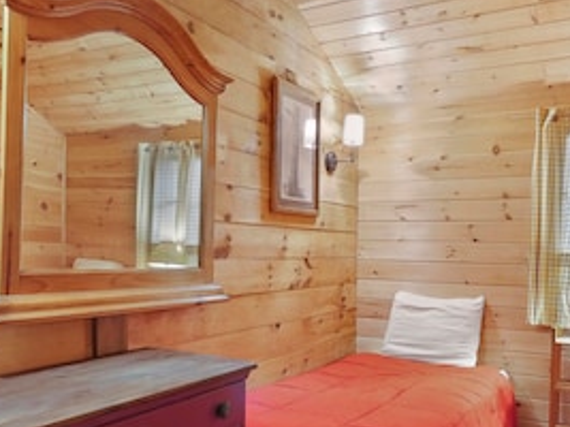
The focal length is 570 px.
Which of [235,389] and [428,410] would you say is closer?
[235,389]

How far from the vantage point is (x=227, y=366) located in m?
1.67

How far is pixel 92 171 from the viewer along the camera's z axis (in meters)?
1.73

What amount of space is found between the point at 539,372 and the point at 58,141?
103 inches

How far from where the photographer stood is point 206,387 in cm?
154

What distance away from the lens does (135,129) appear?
1912 millimetres

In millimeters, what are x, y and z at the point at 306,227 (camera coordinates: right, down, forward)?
(116, 78, 2942)

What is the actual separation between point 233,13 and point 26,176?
124cm

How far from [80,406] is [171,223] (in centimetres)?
87

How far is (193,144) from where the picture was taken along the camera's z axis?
2140 mm

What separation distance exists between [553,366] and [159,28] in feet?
7.47

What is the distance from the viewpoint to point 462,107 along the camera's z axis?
324 centimetres

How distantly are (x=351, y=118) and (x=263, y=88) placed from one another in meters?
0.71

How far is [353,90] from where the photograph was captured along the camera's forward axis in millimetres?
3397

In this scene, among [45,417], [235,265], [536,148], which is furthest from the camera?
[536,148]

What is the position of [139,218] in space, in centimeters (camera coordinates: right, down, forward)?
(-47, 2, 191)

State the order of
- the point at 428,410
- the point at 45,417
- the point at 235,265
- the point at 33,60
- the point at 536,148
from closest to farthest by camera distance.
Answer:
the point at 45,417 → the point at 33,60 → the point at 428,410 → the point at 235,265 → the point at 536,148

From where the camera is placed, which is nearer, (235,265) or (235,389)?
(235,389)

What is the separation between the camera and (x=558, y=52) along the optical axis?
279 centimetres

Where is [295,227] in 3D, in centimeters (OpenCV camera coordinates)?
(6, 8, 285)

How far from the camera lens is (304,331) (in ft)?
9.52

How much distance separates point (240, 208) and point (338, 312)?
1.12 meters

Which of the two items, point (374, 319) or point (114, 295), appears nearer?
point (114, 295)
